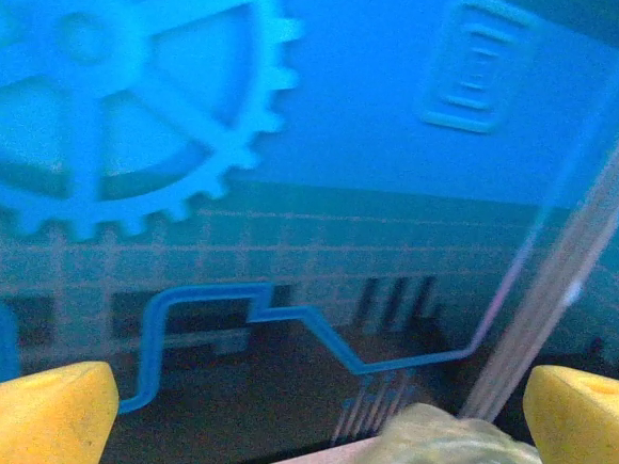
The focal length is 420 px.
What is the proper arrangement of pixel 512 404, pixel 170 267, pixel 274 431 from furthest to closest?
pixel 512 404, pixel 274 431, pixel 170 267

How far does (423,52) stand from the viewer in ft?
1.183

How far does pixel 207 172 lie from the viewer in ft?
1.108

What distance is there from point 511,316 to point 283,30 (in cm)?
54.4

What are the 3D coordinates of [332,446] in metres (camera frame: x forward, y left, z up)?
(0.612, -0.034, -0.318)

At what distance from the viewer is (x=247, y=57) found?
12.09 inches

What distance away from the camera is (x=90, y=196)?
0.311m

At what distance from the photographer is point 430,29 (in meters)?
0.353

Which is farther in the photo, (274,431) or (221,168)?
(274,431)

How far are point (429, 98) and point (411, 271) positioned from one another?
0.204 metres

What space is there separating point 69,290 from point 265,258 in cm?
16.7

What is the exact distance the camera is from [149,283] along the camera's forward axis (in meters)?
0.365

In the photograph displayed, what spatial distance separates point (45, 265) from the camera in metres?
0.322

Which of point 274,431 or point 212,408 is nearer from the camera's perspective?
point 212,408

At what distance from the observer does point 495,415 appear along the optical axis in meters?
0.699

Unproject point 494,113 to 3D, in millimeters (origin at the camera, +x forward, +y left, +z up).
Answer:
(426, -192, 122)

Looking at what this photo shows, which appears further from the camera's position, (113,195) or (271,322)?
(271,322)

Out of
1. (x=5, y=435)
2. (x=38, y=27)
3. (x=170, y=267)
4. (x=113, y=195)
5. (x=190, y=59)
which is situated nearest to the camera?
(x=5, y=435)

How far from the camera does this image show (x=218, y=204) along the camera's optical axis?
13.97 inches

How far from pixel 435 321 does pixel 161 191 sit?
40.5 centimetres

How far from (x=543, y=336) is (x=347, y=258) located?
38.5cm

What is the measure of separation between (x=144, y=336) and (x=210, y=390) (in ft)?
0.371

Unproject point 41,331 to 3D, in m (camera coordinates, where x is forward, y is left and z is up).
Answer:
(0.345, 0.224, -0.083)
